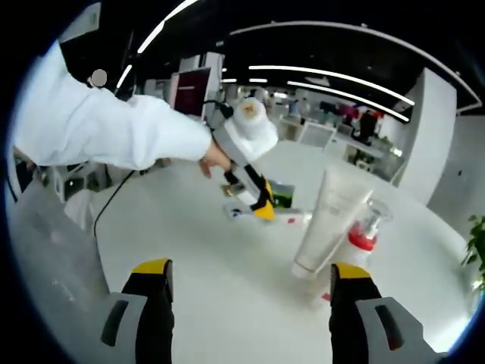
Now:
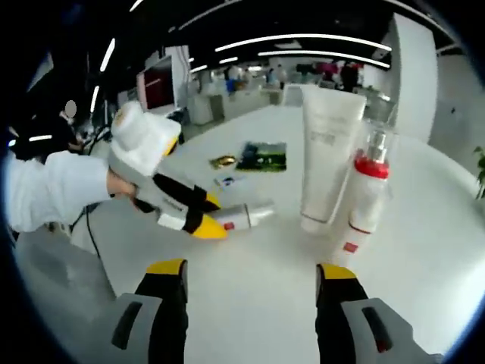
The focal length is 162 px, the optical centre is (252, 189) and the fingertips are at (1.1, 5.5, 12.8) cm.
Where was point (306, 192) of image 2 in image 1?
[304, 246]
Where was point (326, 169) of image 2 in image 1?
[325, 233]
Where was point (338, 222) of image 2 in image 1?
[322, 275]
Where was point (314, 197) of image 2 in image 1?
[309, 251]
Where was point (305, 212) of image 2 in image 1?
[298, 260]
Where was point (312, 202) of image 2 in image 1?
[307, 254]
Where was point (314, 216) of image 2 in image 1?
[305, 265]
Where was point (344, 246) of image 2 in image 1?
[323, 296]
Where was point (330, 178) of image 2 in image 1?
[326, 240]
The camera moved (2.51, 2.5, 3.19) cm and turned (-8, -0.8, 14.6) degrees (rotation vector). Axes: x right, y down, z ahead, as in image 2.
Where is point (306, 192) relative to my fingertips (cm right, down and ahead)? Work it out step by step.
Match in image 1: (304, 246)
Lens distortion: too large to triangulate
Depth by eye ≈ 18.2 cm
Right of the camera ≈ 6.3 cm
Down from the camera ≈ 0.4 cm
Offset = (right, down, depth) - fingertips = (6.3, 0.4, 18.2) - (1.1, 5.5, 12.8) = (5.2, -5.1, 5.4) cm
Would the fingertips close on that exact spot? no
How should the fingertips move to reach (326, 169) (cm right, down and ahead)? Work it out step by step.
Match in image 1: (325, 233)
Lens distortion: too large to triangulate
Depth by eye ≈ 14.9 cm
Right of the camera ≈ 7.4 cm
Down from the camera ≈ -2.0 cm
Offset = (right, down, depth) - fingertips = (7.4, -2.0, 14.9) - (1.1, 5.5, 12.8) = (6.3, -7.5, 2.1) cm
Would the fingertips close on that exact spot? no
